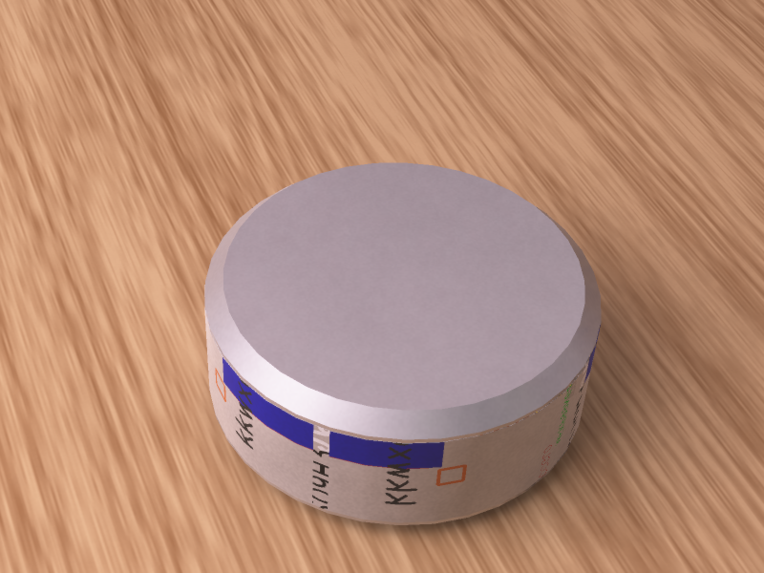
Operator: How far is pixel (370, 396) from me, looking through this camera?
Robot: 27.0 cm
Operator: What distance separates the can @ (399, 342) from the camera?
Robot: 28.1 cm
Operator: Checking: how far is the can @ (399, 342) from pixel (596, 246)?
Robot: 9.6 cm
Operator: What distance separates pixel (600, 365) from the camera?
Robot: 32.8 cm
